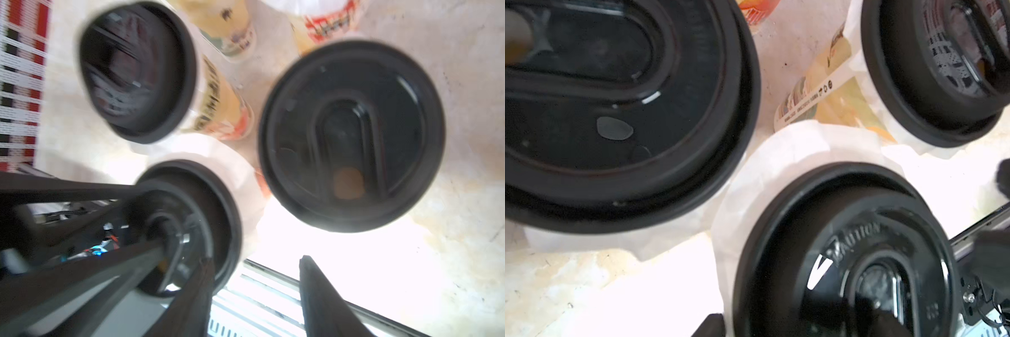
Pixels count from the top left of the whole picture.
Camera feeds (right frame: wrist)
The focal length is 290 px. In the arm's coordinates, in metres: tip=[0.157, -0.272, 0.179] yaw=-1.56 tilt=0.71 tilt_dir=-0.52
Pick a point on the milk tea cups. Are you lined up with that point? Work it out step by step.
Milk tea cups: at (826, 102)
Spot straight below the gripper: (796, 327)
Error right in the picture ≈ 0.044 m
Error up in the picture ≈ 0.096 m
Picture right, in the arm's axes = (cos(yaw), sin(yaw)) = (cos(-1.56), sin(-1.56)) = (0.011, -1.000)
Picture up, in the arm's axes = (-sin(yaw), cos(yaw)) = (1.000, 0.011)
Move = error right · picture right + error up · picture up = 0.044 · (0.011, -1.000) + 0.096 · (1.000, 0.011) = (0.096, -0.043) m
New position = tip + move = (0.157, -0.272) + (0.096, -0.043) = (0.253, -0.315) m
Length of the move = √(0.096² + (-0.043)²) = 0.105 m
Lined up (within 0.02 m)? 0.105 ≥ 0.02, so no
